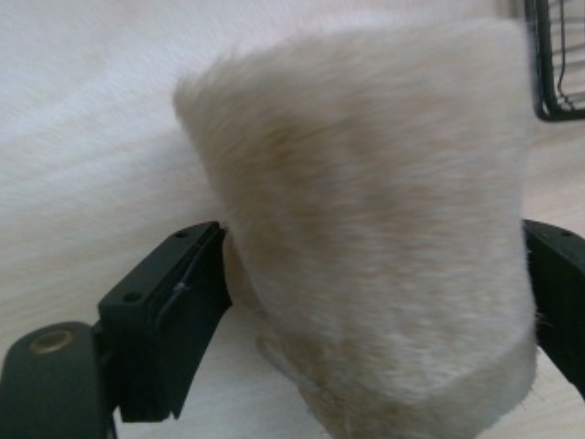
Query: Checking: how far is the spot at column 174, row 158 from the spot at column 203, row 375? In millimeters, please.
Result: ~64 millimeters
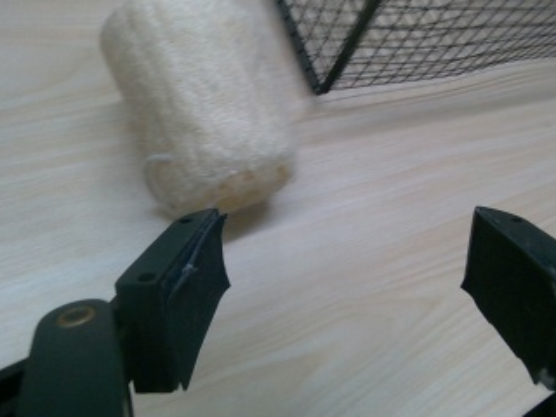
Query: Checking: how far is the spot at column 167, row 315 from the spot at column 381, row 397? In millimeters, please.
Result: ~144 millimeters
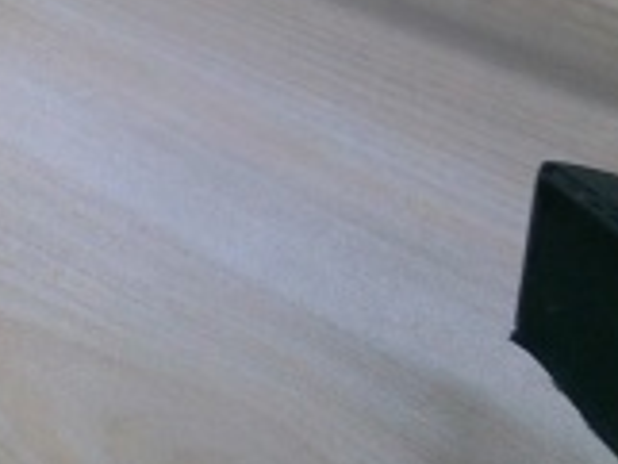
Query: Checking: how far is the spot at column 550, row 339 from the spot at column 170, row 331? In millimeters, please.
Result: ~73 millimeters
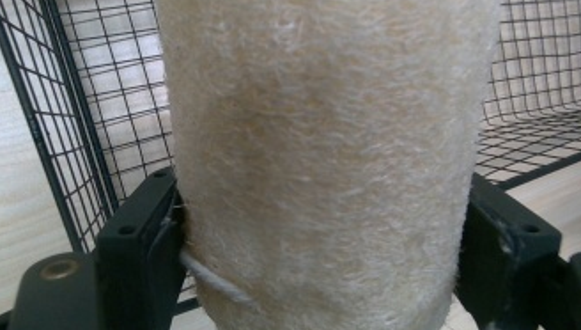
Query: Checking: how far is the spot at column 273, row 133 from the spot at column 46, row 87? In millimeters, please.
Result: ~165 millimeters
